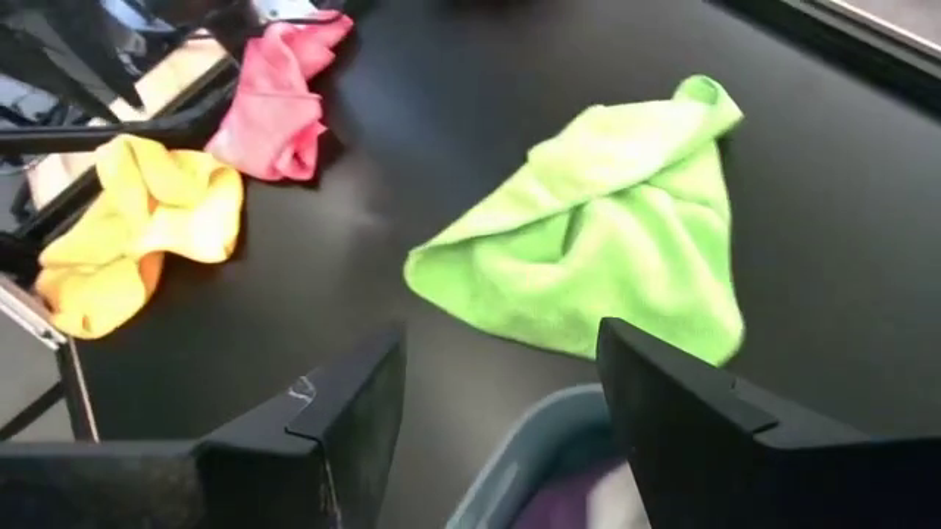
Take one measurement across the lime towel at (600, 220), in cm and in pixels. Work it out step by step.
Actual size: about 21.1 cm
Endpoints: (453, 222), (731, 220)
Size in pixels = sqrt((731 - 453)^2 + (222 - 220)^2) = 278 px
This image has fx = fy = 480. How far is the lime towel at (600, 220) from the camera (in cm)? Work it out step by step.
Depth = focal length * actual size / size in pixels = 480 * 21.1 / 278 = 36.4 cm
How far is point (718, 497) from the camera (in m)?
0.067
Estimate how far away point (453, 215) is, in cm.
42.9
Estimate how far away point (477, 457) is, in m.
0.349
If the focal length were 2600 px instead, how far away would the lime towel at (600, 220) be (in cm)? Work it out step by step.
Depth = focal length * actual size / size in pixels = 2600 * 21.1 / 278 = 197.3 cm
